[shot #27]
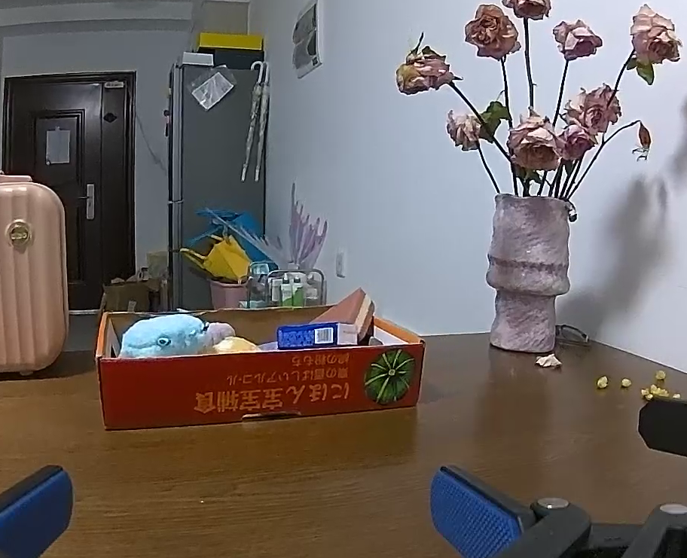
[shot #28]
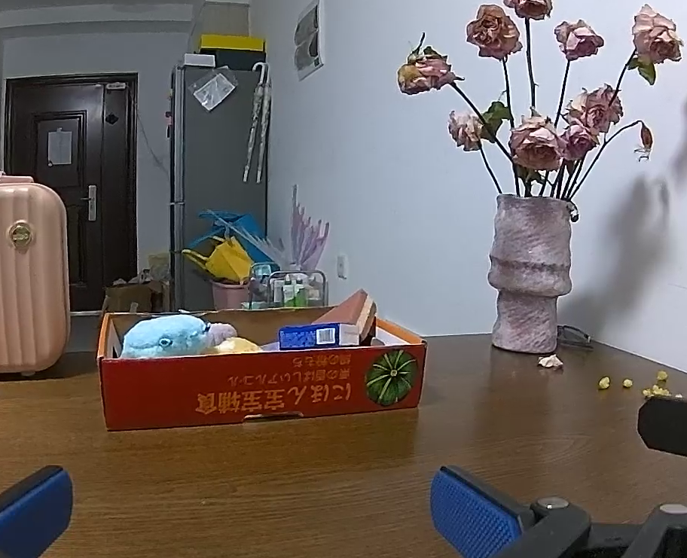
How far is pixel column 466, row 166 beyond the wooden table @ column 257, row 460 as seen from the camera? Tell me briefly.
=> About 0.946 m further away.
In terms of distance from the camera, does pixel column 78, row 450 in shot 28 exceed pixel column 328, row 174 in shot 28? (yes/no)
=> no
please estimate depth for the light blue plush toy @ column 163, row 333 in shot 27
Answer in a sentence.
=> It's 0.512 m away.
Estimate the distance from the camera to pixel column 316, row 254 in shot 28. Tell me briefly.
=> Depth: 2.502 m.
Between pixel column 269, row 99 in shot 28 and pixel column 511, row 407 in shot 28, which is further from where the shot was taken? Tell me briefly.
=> Pixel column 269, row 99 in shot 28, I'd say.
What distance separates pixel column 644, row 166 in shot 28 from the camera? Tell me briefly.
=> Approximately 0.853 m.
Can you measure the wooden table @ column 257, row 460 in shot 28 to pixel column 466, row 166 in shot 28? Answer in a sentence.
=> It comes to 1.109 m.
